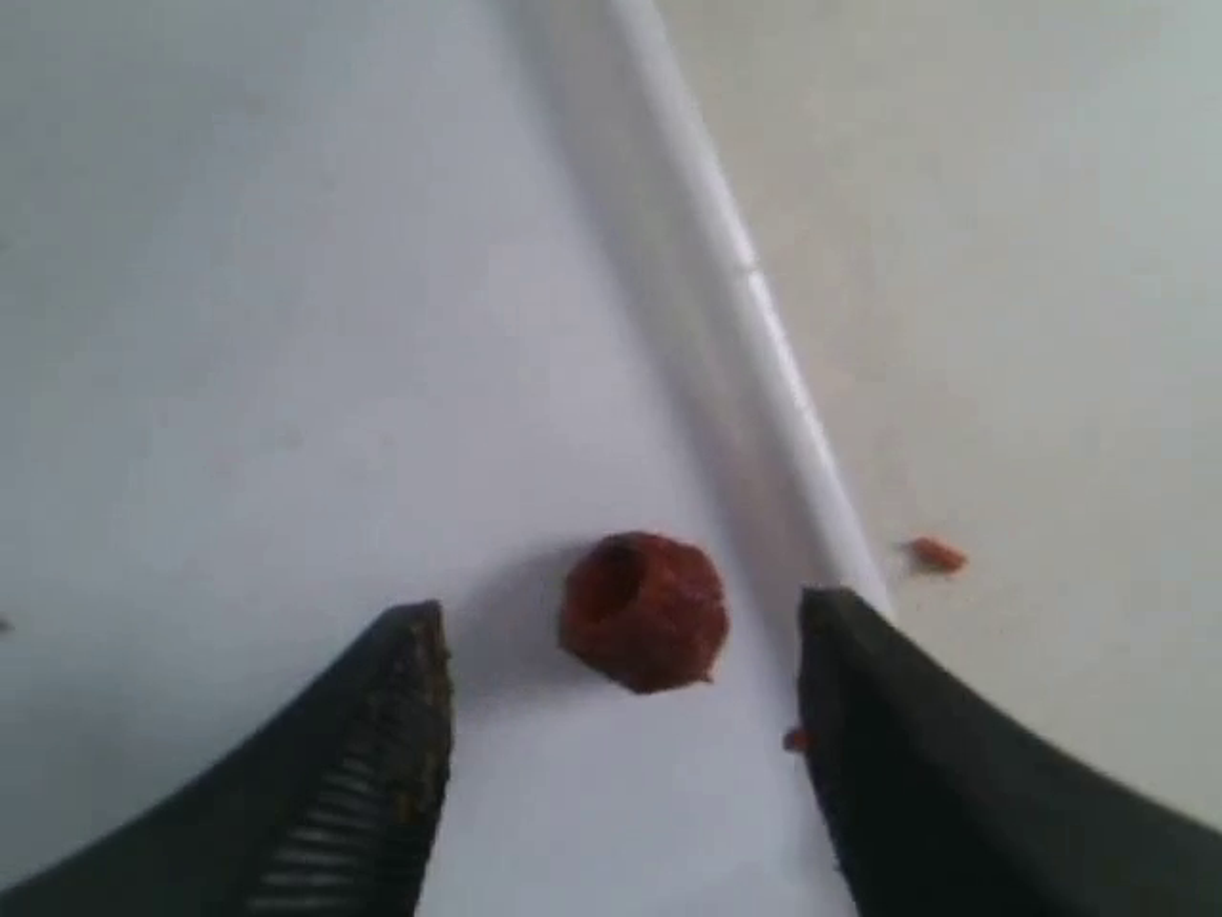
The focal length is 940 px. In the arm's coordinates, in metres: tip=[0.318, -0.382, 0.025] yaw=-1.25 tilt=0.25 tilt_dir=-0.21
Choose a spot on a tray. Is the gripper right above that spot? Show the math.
Tray: at (289, 285)
Going straight down, the gripper lands at: (602, 610)
Gap right in the picture: about -0.047 m
Gap up in the picture: about 0.047 m
Picture right, in the arm's axes = (cos(yaw), sin(yaw)) = (cos(-1.25), sin(-1.25)) = (0.315, -0.949)
Picture up, in the arm's axes = (-sin(yaw), cos(yaw)) = (0.949, 0.315)
Move = gap right * picture right + gap up * picture up = -0.047 * (0.315, -0.949) + 0.047 * (0.949, 0.315) = (0.030, 0.059) m
Target = tip + move = (0.318, -0.382) + (0.030, 0.059) = (0.348, -0.323) m
Length of the move = sqrt(0.030^2 + 0.059^2) = 0.066 m
Lined up (within 0.02 m)? 0.066 >= 0.02, so no
